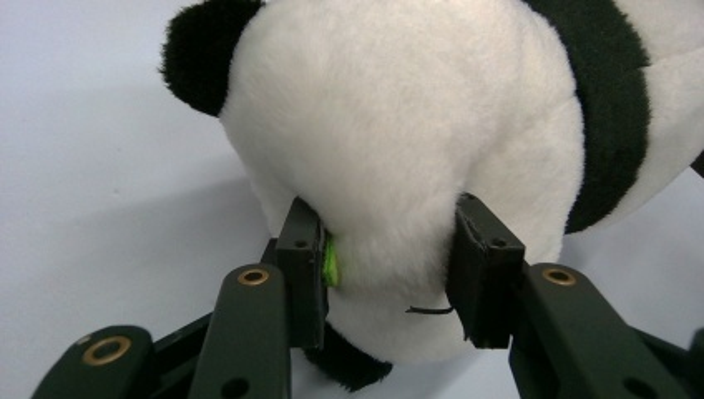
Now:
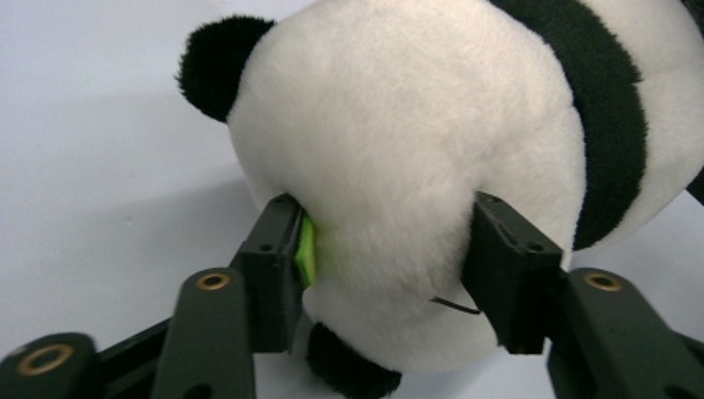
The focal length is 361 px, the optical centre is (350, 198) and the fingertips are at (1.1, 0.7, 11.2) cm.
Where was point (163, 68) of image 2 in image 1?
[143, 58]
